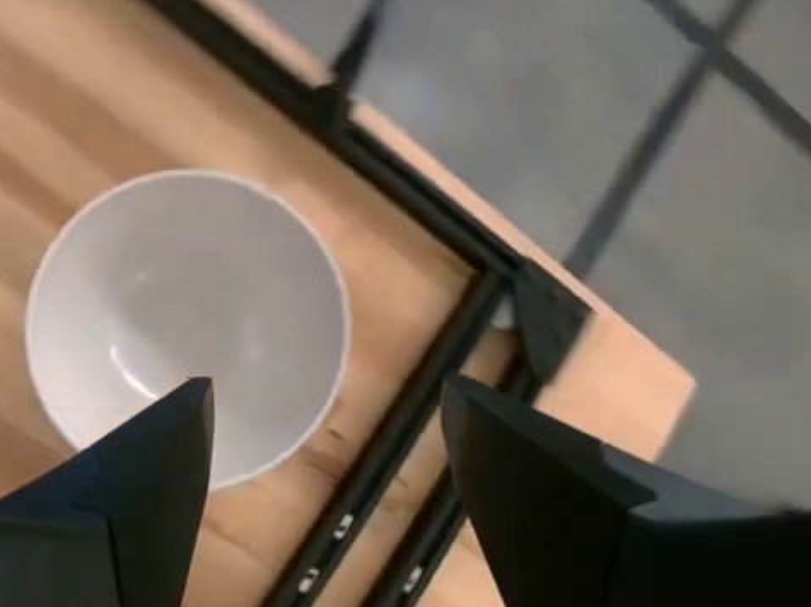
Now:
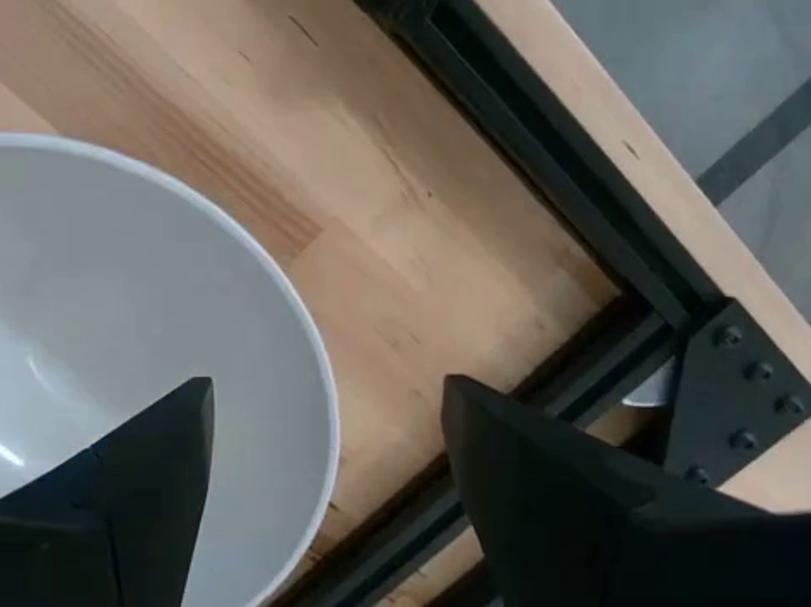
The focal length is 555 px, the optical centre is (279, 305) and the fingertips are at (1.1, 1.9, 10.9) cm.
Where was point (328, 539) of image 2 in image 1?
[338, 463]
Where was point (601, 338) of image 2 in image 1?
[470, 295]
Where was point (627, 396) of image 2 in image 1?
[491, 321]
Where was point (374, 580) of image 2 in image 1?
[369, 487]
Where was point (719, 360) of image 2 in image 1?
[534, 292]
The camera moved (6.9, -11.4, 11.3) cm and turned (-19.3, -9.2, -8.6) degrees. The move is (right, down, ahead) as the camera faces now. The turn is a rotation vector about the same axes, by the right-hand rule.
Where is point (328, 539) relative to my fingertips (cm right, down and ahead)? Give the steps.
Match in image 1: (338, 463)
Lens distortion: small
With the camera's turn undone = (338, 463) rotated by (19.3, 9.2, 8.6) degrees = (416, 287)
Shift in y = 287 − 539 = -252 px
Pixels from centre = 287 − 305 = -18 px
Depth = (focal length × move down − pixels from centre × move ahead) / shift = (555 × (-11.4) − (-18) × 11.3) / (-252) = (-6327 − (-203.4)) / (-252) = -6123.6 / (-252) = 24.3 cm
Right of the camera = (x − centre x) × depth / focal length = (328 − 279) × 24.3 / 555 = 2.1 cm
Down from the camera = (y − centre y) × depth / focal length = (539 − 305) × 24.3 / 555 = 10.2 cm
From the fingertips = (right, down, depth) − fingertips = (2.1, 10.2, 24.3) − (1.1, 1.9, 10.9) = (1.0, 8.3, 13.4) cm
Between the fingers? no
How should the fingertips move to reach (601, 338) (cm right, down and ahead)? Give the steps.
Match in image 1: (470, 295)
Lens distortion: small
With the camera's turn undone = (470, 295) rotated by (19.3, 9.2, 8.6) degrees = (607, 133)
Shift in y = 133 − 338 = -205 px
Pixels from centre = 133 − 305 = -172 px
Depth = (focal length × move down − pixels from centre × move ahead) / shift = (555 × (-11.4) − (-172) × 11.3) / (-205) = (-6327 − (-1943.6)) / (-205) = -4383.4 / (-205) = 21.4 cm
Right of the camera = (x − centre x) × depth / focal length = (601 − 279) × 21.4 / 555 = 12.4 cm
Down from the camera = (y − centre y) × depth / focal length = (338 − 305) × 21.4 / 555 = 1.3 cm
From the fingertips = (right, down, depth) − fingertips = (12.4, 1.3, 21.4) − (1.1, 1.9, 10.9) = (11.3, -0.6, 10.5) cm
Between the fingers? no
